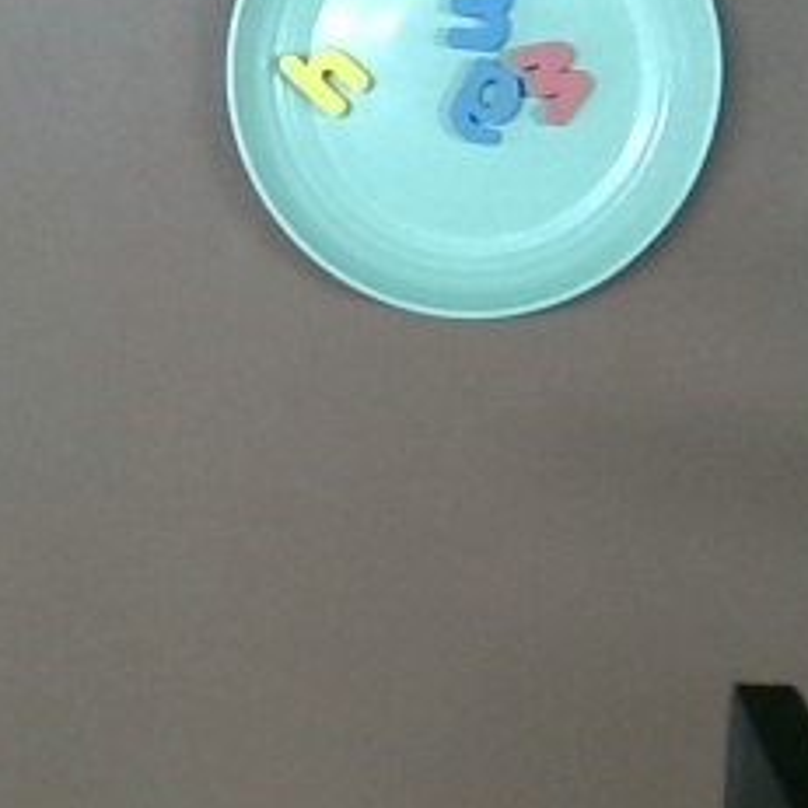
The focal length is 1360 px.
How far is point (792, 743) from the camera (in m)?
0.13
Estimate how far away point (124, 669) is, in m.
0.61
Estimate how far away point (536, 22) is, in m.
0.56
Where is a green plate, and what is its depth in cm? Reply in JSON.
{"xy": [480, 187], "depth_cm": 57.0}
